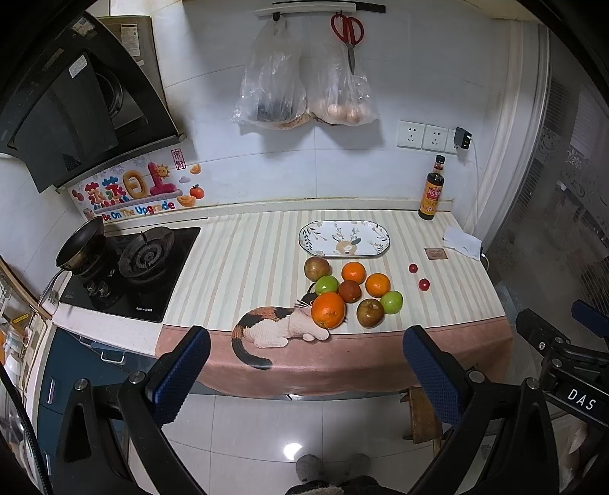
**Is the printed cat nearer the camera than the gas stove, or is it the reverse?**
the printed cat

**Actual length of the patterned oval plate, please. Use cm.**
27.7 centimeters

**Please report the distance between the lens and the patterned oval plate. Use cm.**
70.4 centimeters

**Please estimate how far the gas stove at (x=129, y=266) lies from the patterned oval plate at (x=344, y=238). Use cm.**
73.6 centimeters

